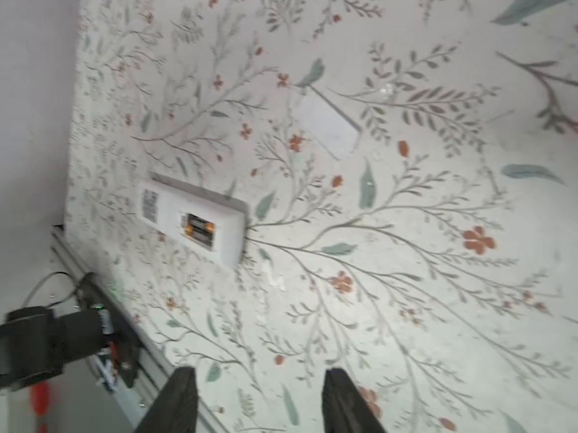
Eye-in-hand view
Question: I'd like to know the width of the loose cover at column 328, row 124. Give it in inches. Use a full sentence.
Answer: Measured across, the loose cover at column 328, row 124 comes to 1.0 in.

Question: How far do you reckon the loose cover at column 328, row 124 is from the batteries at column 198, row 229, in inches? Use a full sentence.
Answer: A straight line from the loose cover at column 328, row 124 to the batteries at column 198, row 229 would be 6.1 in long.

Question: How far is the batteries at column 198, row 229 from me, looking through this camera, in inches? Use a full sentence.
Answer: Looking through the camera, the batteries at column 198, row 229 are about 12.5 in away.

